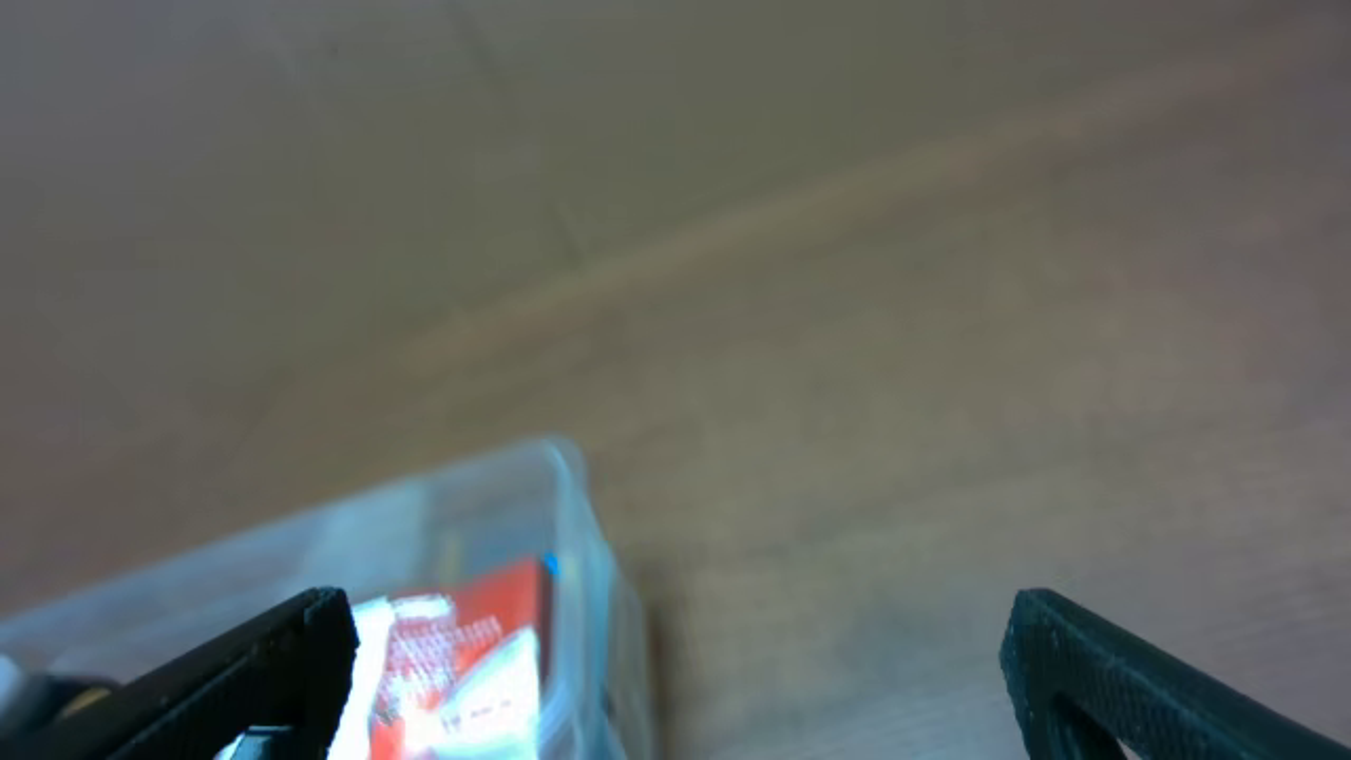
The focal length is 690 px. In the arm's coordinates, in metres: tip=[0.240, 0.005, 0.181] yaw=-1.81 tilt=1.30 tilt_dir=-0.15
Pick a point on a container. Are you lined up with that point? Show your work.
Container: pixel (444, 526)
Going straight down, the gripper lands: below the picture
Gap right in the picture ≈ -0.157 m
Gap up in the picture ≈ 0.147 m
Picture right, in the arm's axes = (cos(yaw), sin(yaw)) = (cos(-1.81), sin(-1.81)) = (-0.237, -0.972)
Picture up, in the arm's axes = (-sin(yaw), cos(yaw)) = (0.972, -0.237)
Move = gap right · picture right + gap up · picture up = -0.157 · (-0.237, -0.972) + 0.147 · (0.972, -0.237) = (0.180, 0.118) m
New position = tip + move = (0.240, 0.005) + (0.180, 0.118) = (0.420, 0.123) m
Distance to move = √(0.180² + 0.118²) = 0.215 m
Lined up (within 0.02 m)? 0.215 ≥ 0.02, so no
